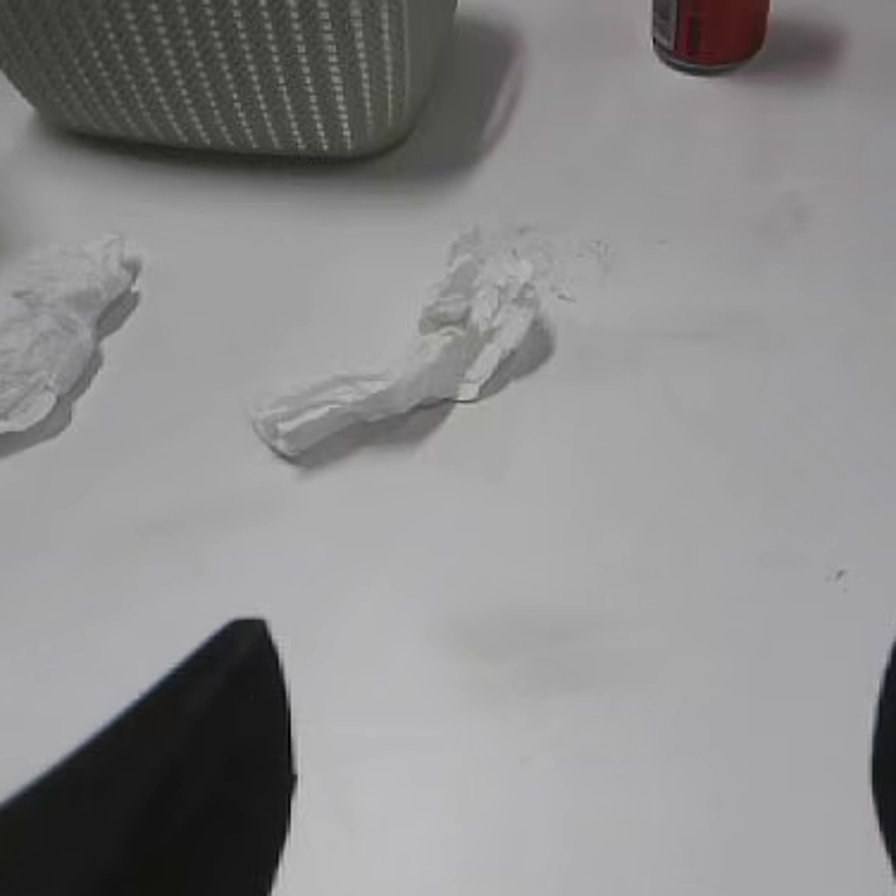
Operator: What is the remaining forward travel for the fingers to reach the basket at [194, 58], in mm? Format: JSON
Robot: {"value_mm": 403}
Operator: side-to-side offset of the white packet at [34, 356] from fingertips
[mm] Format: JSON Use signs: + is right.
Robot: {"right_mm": -192}
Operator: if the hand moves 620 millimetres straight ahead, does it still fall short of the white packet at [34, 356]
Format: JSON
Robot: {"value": false}
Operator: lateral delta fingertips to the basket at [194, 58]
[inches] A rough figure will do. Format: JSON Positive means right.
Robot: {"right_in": -6}
